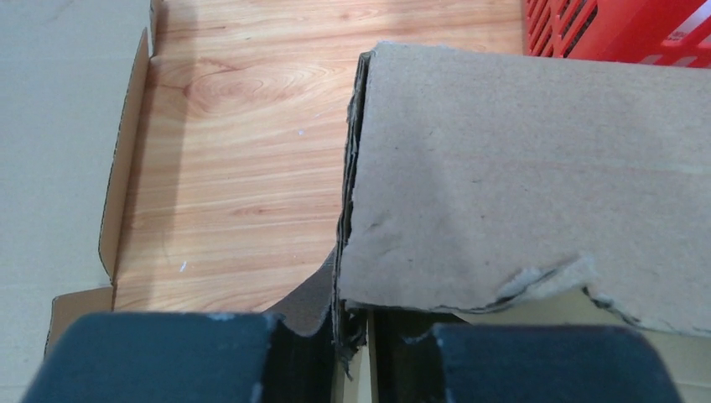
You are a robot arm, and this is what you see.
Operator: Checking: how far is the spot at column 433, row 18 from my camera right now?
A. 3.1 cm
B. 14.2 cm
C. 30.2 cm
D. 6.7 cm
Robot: C.
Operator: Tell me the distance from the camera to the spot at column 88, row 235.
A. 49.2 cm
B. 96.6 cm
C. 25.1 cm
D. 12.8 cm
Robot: C.
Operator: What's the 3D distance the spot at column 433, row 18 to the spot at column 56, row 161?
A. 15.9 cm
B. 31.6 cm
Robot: B.
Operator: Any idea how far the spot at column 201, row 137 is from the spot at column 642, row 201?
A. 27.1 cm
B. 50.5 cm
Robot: A.
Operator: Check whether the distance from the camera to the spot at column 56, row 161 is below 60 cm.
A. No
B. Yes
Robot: B.
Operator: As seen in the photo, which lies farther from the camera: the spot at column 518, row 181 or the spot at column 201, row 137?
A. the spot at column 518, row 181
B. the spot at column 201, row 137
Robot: B.
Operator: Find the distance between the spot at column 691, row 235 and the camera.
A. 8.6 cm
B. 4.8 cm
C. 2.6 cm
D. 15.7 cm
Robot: A.
